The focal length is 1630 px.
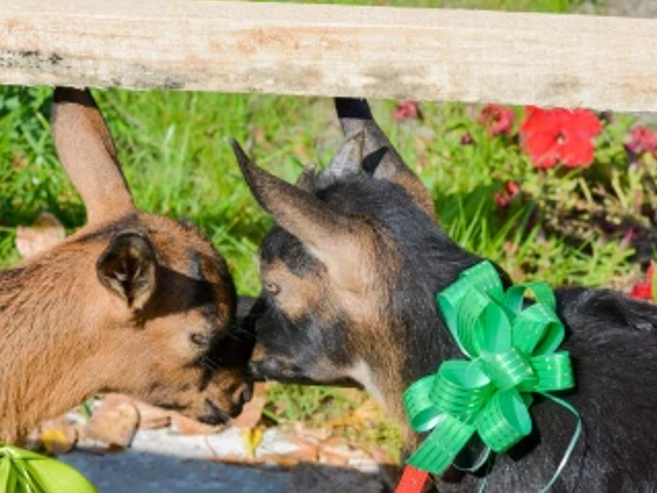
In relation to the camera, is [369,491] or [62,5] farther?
[369,491]

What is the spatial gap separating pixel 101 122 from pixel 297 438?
1.77 metres

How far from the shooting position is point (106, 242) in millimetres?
3532

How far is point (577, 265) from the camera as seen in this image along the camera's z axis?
5591 mm

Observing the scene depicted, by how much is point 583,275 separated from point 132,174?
159 cm

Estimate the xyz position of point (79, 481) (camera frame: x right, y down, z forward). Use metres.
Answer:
(-0.53, 0.50, 3.45)

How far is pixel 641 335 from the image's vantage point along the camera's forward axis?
3542 millimetres

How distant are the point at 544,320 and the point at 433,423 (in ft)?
1.00

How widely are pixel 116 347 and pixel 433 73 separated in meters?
0.92

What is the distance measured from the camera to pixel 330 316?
11.7ft

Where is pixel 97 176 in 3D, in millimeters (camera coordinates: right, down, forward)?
(-532, -162, 3747)

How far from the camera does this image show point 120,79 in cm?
364

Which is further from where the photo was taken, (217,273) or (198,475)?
(198,475)

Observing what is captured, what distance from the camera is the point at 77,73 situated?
3.63 meters

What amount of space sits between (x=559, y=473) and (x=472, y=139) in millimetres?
2401

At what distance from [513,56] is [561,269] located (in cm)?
204

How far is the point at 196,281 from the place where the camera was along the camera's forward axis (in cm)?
353

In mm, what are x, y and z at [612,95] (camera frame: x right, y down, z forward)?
(613, -325, 3601)

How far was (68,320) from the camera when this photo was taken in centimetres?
349

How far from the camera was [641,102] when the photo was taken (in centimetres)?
360
